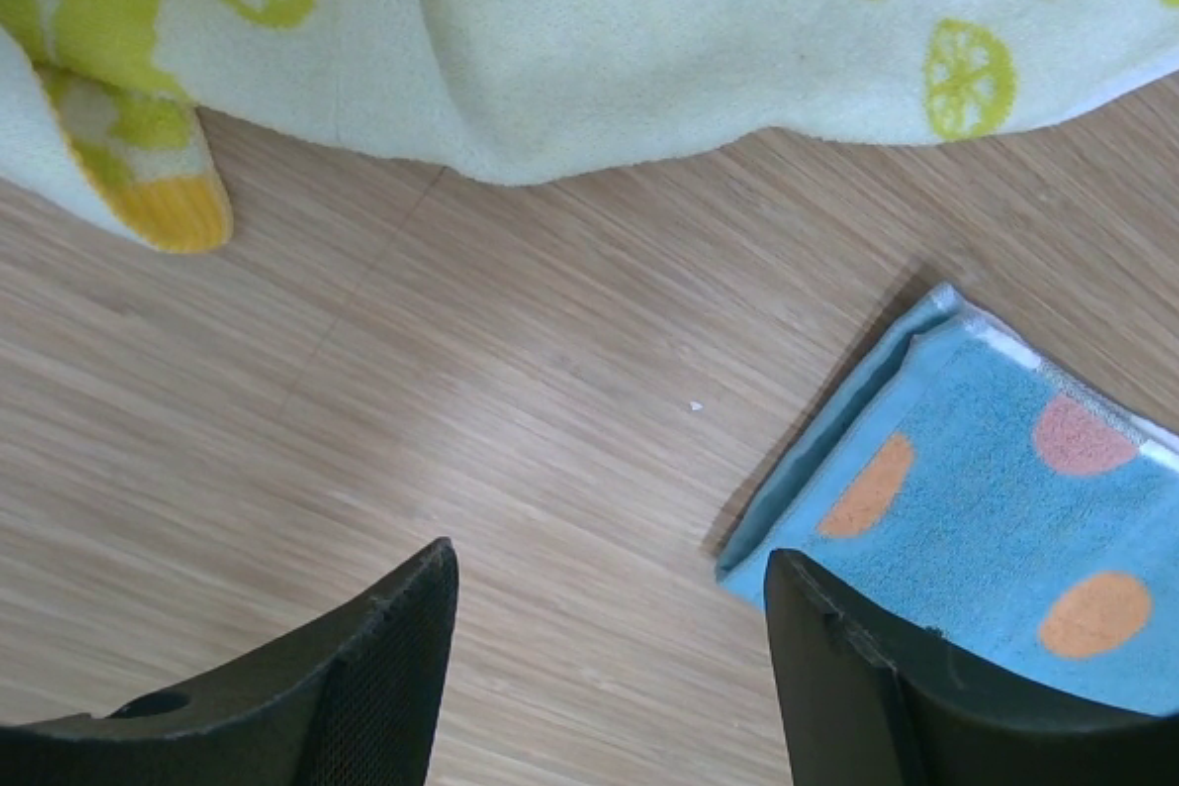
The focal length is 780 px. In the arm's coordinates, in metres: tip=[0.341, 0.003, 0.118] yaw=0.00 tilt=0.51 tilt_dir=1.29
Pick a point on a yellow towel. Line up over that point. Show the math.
Yellow towel: pixel (495, 82)
Spot straight below the gripper: (570, 394)
Gap right in the picture ≈ -0.018 m
Gap up in the picture ≈ 0.089 m
Picture right, in the arm's axes = (cos(yaw), sin(yaw)) = (cos(0.00), sin(0.00)) = (1.000, 0.000)
Picture up, in the arm's axes = (-sin(yaw), cos(yaw)) = (0.000, 1.000)
Move = gap right × picture right + gap up × picture up = -0.018 × (1.000, 0.000) + 0.089 × (0.000, 1.000) = (-0.018, 0.089) m
Target = tip + move = (0.341, 0.003) + (-0.018, 0.089) = (0.323, 0.092) m
Length of the move = √((-0.018)² + 0.089²) = 0.091 m
Already lined up (within 0.02 m)? 0.091 ≥ 0.02, so no
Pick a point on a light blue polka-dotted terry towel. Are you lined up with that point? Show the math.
Light blue polka-dotted terry towel: pixel (992, 499)
Spot straight below the gripper: (570, 394)
Gap right in the picture ≈ 0.147 m
Gap up in the picture ≈ -0.043 m
Picture right, in the arm's axes = (cos(yaw), sin(yaw)) = (cos(0.00), sin(0.00)) = (1.000, 0.000)
Picture up, in the arm's axes = (-sin(yaw), cos(yaw)) = (0.000, 1.000)
Move = gap right × picture right + gap up × picture up = 0.147 × (1.000, 0.000) + (-0.043) × (0.000, 1.000) = (0.147, -0.043) m
Target = tip + move = (0.341, 0.003) + (0.147, -0.043) = (0.488, -0.040) m
Length of the move = √(0.147² + (-0.043)²) = 0.153 m
Lined up (within 0.02 m)? 0.153 ≥ 0.02, so no
